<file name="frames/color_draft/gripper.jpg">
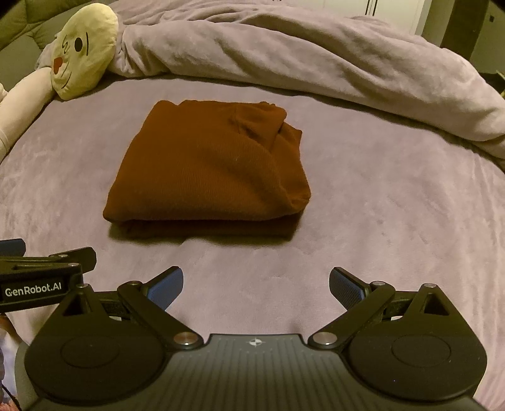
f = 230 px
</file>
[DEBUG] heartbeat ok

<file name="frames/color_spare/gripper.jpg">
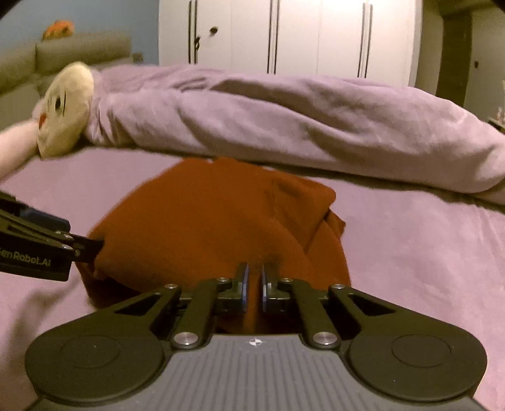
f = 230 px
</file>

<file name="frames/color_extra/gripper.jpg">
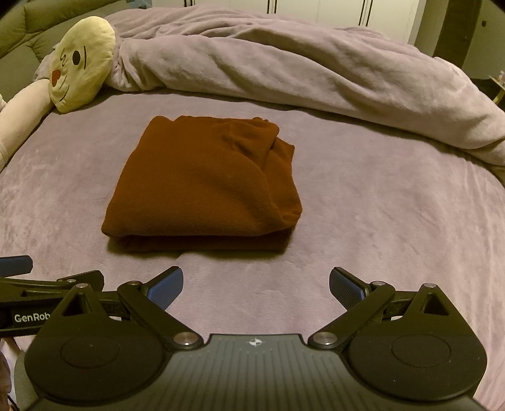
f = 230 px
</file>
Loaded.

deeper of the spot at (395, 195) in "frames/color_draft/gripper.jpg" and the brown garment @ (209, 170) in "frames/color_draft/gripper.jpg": The spot at (395, 195) in "frames/color_draft/gripper.jpg"
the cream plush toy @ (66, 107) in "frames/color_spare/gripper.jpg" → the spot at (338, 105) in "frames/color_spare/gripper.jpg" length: 62.9 cm
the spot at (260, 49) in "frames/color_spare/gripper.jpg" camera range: 172.6 cm
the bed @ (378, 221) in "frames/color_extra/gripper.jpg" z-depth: 28.8 cm
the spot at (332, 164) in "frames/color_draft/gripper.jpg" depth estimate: 32.0 cm
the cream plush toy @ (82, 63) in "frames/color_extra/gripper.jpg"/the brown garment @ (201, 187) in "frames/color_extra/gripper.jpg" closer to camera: The brown garment
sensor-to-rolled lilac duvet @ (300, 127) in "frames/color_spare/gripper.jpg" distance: 36.7 cm
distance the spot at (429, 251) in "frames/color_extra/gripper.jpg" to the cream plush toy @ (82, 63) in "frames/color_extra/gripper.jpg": 81.2 cm
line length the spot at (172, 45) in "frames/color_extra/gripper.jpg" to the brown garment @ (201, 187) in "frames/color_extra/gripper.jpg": 44.6 cm
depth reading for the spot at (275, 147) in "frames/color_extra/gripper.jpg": 31.9 cm
